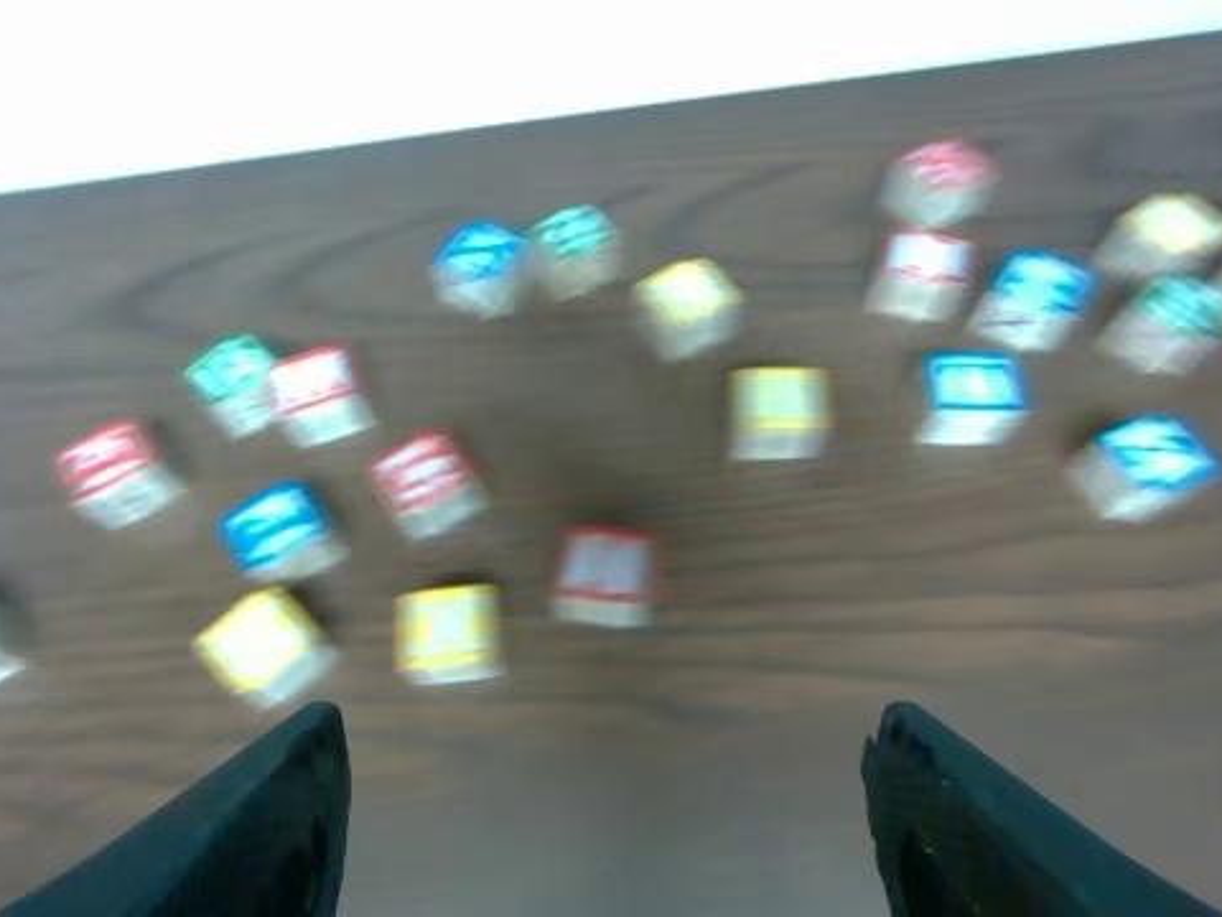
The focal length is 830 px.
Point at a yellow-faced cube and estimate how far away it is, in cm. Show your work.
Position in the image: (266, 650)
Edge pixels: (230, 608), (299, 690)
Span in pixels = sqrt((299 - 230)**2 + (690 - 608)**2) = 107 px
Physical span ~ 4.3 cm
Depth = focal length * physical span / span in pixels = 830 * 4.3 / 107 = 33.4 cm
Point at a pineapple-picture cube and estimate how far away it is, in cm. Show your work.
Position in the image: (780, 393)
Edge pixels: (780, 368), (780, 459)
Span in pixels = 459 - 368 = 91 px
Physical span ~ 4.1 cm
Depth = focal length * physical span / span in pixels = 830 * 4.1 / 91 = 37.4 cm
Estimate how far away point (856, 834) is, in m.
0.306
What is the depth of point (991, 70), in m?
0.496
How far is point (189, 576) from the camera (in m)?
0.361
